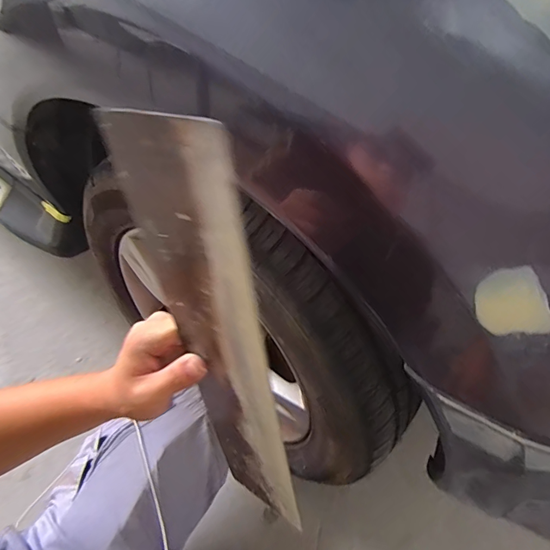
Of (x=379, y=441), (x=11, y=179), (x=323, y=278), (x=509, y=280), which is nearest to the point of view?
(x=509, y=280)

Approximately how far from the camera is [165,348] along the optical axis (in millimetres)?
310

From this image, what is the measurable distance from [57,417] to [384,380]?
351mm

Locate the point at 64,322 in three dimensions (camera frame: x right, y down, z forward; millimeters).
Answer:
(-556, 124, 1079)

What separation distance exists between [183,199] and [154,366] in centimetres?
17.0

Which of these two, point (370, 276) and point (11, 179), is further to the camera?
point (11, 179)

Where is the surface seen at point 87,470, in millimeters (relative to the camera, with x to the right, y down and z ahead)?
(-256, 267, 558)

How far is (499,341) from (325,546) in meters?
0.729

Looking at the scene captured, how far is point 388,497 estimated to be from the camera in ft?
2.855

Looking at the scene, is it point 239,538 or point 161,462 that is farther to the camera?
point 239,538

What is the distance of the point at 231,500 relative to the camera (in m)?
0.841

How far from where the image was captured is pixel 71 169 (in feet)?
2.408

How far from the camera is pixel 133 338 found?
0.315 m

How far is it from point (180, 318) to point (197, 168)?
12.9cm

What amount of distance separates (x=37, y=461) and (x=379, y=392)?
2.518 feet

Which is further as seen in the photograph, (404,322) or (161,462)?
(404,322)

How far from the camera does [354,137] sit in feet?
1.455

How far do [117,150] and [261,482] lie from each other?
0.308 meters

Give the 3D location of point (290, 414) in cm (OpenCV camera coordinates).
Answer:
(2.4, 21.9, 64.3)

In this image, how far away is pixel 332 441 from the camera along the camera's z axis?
0.553 m

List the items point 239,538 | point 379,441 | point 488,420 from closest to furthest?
point 488,420
point 379,441
point 239,538

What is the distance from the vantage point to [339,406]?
500 mm

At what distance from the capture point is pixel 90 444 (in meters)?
0.600
